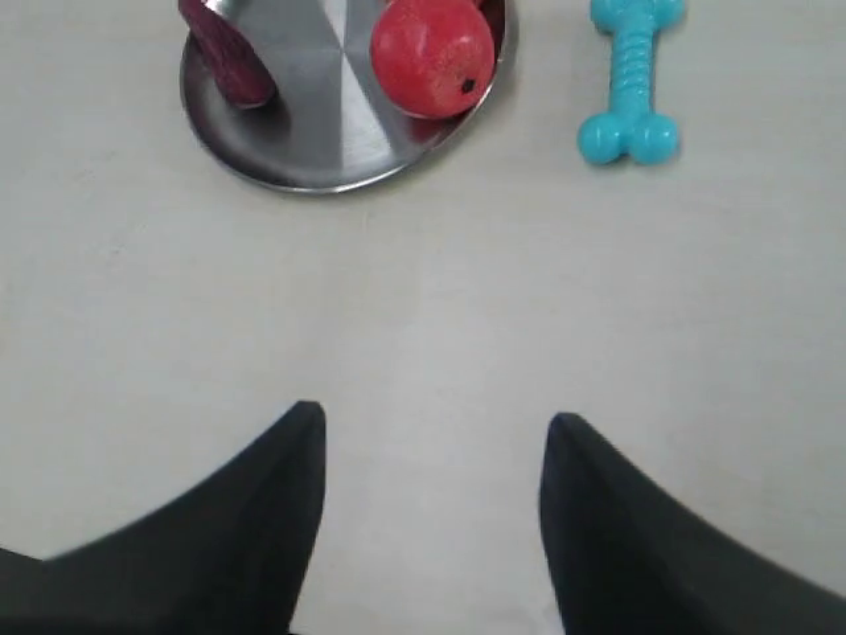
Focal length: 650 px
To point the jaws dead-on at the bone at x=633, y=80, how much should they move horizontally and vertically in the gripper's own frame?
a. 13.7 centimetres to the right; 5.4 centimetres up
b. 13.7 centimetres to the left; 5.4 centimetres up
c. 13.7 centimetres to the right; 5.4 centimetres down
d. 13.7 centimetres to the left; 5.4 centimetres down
a.
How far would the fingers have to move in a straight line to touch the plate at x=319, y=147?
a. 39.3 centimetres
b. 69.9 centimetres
a.
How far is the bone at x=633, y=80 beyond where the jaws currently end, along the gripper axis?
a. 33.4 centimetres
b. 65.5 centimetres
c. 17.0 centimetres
a.
